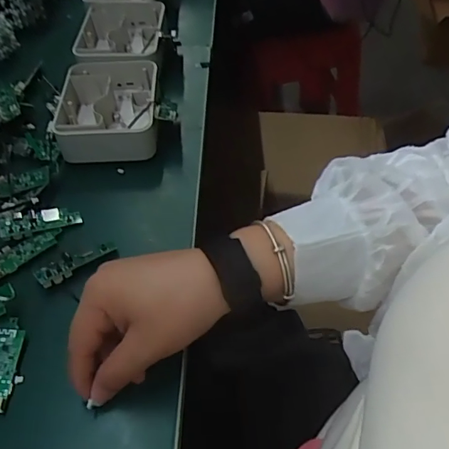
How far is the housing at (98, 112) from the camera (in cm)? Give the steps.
Edge pixels: (52, 123), (157, 123)
Physical size ≈ 11.2 cm
Size in the image = 157 - 52 = 105 px
Focal length ≈ 480 px
Depth = focal length * physical size / size in the image = 480 * 11.2 / 105 = 51.2 cm
